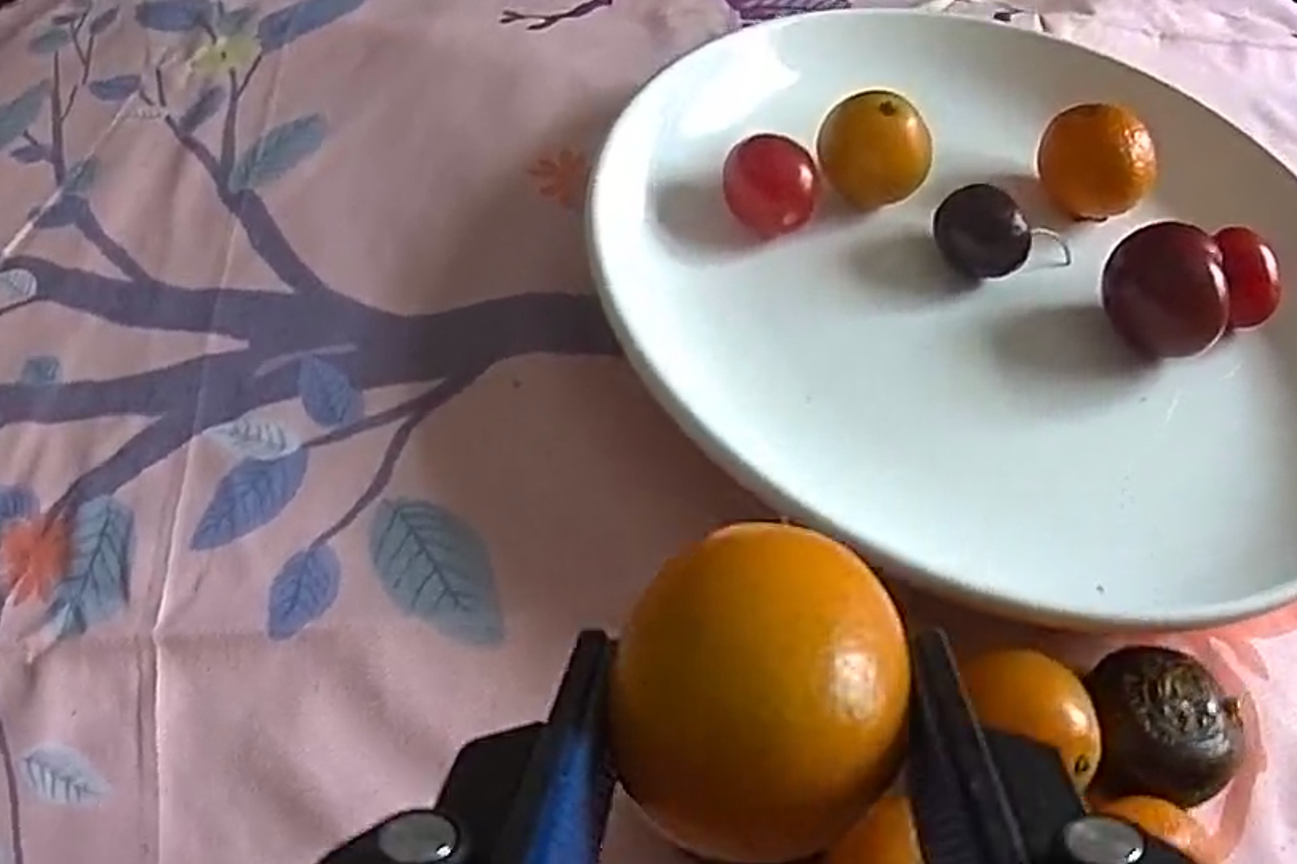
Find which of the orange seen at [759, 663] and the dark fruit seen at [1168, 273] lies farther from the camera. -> The dark fruit.
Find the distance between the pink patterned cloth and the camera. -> 0.213 metres.
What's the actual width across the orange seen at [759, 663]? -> 0.033 metres.
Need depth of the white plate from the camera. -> 0.252 metres.
